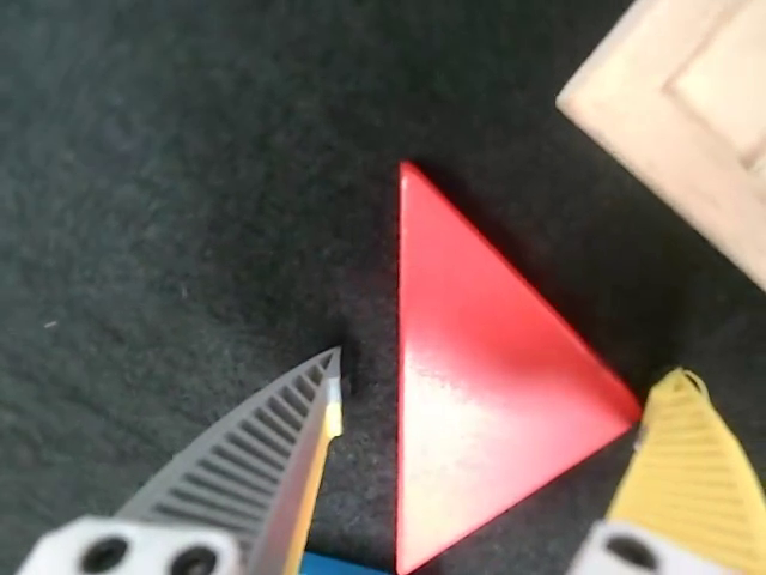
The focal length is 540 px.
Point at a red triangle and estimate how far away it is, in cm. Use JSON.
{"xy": [478, 395], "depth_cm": 10.4}
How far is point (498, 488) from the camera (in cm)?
11.3
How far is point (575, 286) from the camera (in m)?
0.098
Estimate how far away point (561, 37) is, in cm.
8.1
